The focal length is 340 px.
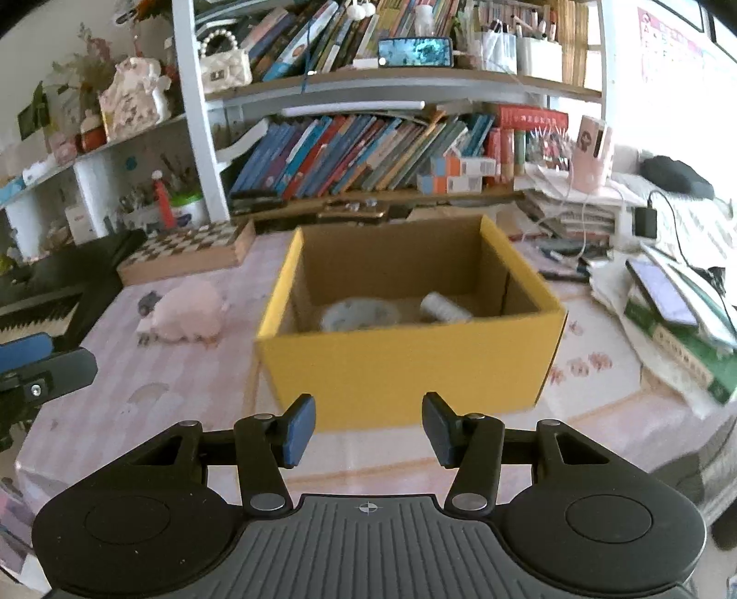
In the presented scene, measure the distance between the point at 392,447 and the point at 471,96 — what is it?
861 mm

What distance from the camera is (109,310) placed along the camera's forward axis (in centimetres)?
52.7

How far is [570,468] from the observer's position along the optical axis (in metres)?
0.060

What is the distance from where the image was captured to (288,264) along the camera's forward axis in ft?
1.115

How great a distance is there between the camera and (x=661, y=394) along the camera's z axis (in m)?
0.287

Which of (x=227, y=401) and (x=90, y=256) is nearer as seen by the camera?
(x=227, y=401)

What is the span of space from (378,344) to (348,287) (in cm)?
22.6

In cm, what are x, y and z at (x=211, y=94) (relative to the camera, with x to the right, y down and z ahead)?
(-32.6, -46.2, 54.2)

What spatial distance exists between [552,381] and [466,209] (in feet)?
1.636

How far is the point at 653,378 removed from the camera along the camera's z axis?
0.308 metres

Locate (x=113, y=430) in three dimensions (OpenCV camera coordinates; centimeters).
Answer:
(-30.4, 13.2, 30.7)

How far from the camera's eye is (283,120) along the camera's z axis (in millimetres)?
669

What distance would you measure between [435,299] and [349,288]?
0.119 m

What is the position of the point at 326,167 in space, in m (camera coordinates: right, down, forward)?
(-0.100, -0.347, 0.732)

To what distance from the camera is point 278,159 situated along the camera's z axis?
2.328 ft

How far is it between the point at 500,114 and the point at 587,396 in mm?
707

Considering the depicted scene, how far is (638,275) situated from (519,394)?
30.7cm

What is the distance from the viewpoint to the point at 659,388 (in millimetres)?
295

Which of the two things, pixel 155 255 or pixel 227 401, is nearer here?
pixel 227 401

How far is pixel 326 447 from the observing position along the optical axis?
296mm

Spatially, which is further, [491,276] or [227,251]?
[227,251]

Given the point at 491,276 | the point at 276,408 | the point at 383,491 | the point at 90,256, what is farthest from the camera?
the point at 90,256

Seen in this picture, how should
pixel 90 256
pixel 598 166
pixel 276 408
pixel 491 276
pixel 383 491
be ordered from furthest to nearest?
pixel 90 256 → pixel 598 166 → pixel 491 276 → pixel 276 408 → pixel 383 491
